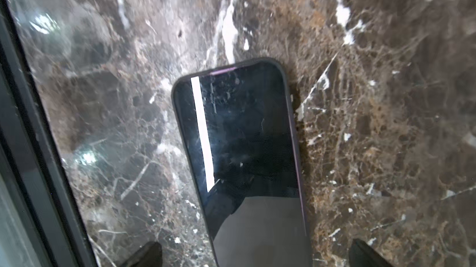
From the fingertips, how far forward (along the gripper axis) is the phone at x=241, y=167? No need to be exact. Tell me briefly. 5 centimeters along the approach axis.
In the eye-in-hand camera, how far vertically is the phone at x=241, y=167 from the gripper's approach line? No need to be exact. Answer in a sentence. It's 1 centimeter up.
